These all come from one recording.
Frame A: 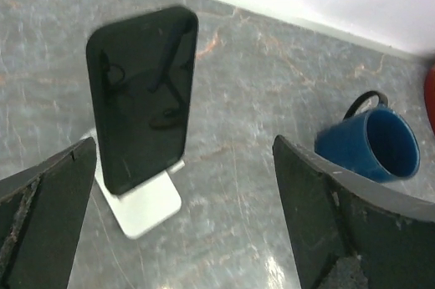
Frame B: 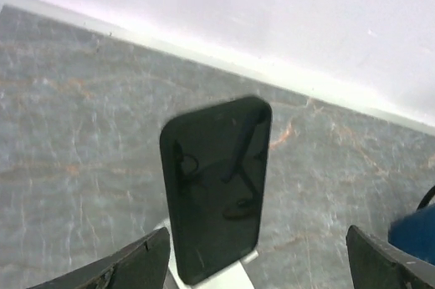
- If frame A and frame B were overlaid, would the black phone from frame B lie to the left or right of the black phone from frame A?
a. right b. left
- a
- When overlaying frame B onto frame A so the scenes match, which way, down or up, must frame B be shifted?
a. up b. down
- a
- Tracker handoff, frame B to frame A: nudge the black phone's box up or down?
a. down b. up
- b
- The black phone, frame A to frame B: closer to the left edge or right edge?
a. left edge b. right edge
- b
